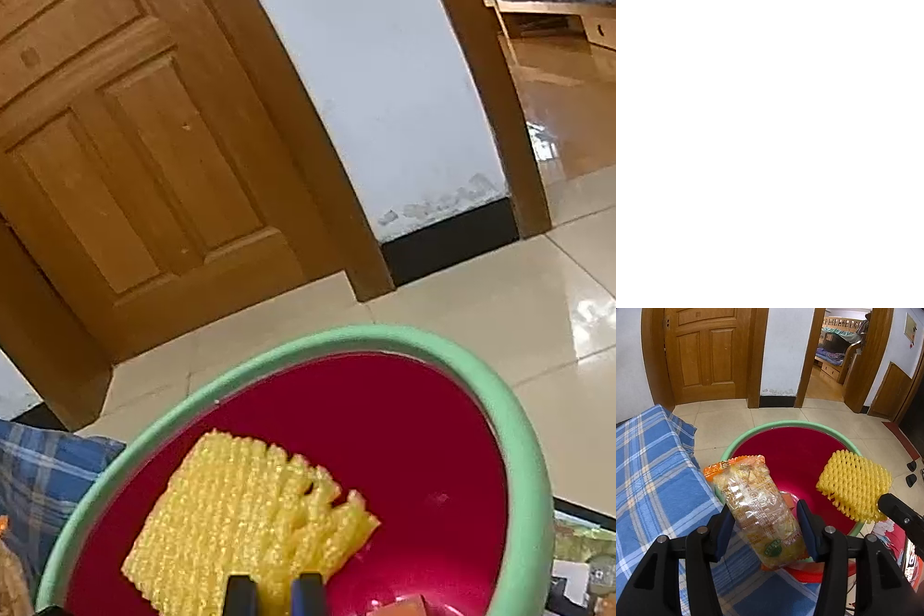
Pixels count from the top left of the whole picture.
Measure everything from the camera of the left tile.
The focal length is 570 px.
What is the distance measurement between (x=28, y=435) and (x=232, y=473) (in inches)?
16.79

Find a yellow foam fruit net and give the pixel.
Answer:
[241, 528]

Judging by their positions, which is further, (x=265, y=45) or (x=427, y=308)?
(x=427, y=308)

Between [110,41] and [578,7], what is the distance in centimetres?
299.9

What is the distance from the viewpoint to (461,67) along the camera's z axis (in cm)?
116.4

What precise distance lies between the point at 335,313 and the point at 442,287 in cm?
27.4

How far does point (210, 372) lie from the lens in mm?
1425

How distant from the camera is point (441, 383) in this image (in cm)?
25.0

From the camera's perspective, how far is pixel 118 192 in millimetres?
1458

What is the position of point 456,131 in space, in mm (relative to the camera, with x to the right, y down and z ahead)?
(337, -417, 1236)

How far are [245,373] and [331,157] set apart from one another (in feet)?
3.231

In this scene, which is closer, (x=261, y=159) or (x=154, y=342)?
(x=261, y=159)

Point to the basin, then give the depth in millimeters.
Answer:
(532,473), 179 millimeters

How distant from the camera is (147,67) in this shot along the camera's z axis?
130.3 centimetres

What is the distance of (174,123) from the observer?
1.378 m

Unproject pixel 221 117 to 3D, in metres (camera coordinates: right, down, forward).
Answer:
(-0.207, -0.491, 1.378)

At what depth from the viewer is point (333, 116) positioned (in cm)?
119.6

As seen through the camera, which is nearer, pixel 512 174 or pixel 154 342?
pixel 512 174

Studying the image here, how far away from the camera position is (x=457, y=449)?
277 millimetres
